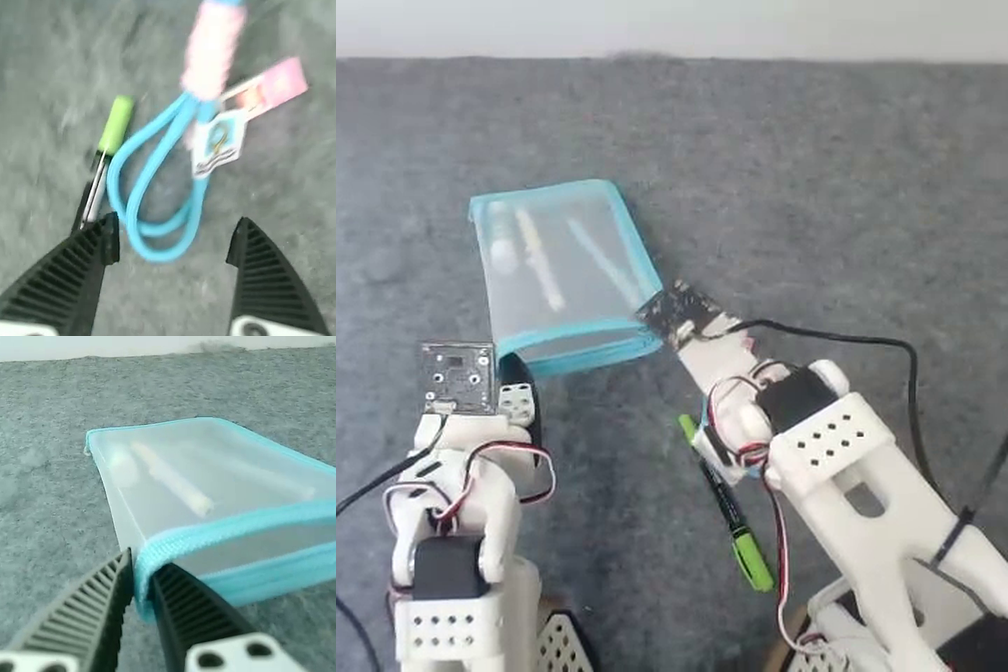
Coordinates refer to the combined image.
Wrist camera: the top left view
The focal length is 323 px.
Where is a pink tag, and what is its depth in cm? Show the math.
Position in the image: (269, 85)
Edge pixels: (238, 104), (302, 72)
Size in pixels = √((302 − 238)² + (104 − 72)²) = 72 px
Actual size ≈ 3.2 cm
Depth = focal length × actual size / size in pixels = 323 × 3.2 / 72 = 14.4 cm
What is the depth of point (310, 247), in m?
0.177
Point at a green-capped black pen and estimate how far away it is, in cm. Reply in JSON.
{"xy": [113, 124], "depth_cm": 15.1}
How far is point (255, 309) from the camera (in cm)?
8.3
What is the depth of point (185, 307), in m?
0.182
